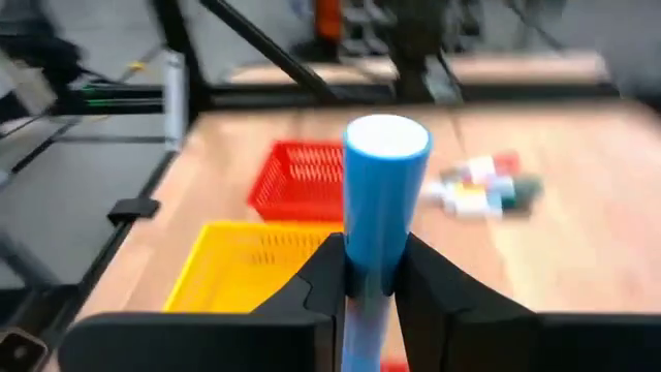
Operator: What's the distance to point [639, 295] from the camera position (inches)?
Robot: About 12.0 in from the camera.
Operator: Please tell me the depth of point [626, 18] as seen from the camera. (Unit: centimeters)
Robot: Maybe 293.2 cm.
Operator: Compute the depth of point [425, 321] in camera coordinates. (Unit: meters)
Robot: 0.071 m, roughly.
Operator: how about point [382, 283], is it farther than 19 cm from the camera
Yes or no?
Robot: no
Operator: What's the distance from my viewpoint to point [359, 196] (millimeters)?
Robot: Roughly 69 mm.
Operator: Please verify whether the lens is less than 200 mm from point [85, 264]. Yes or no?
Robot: no
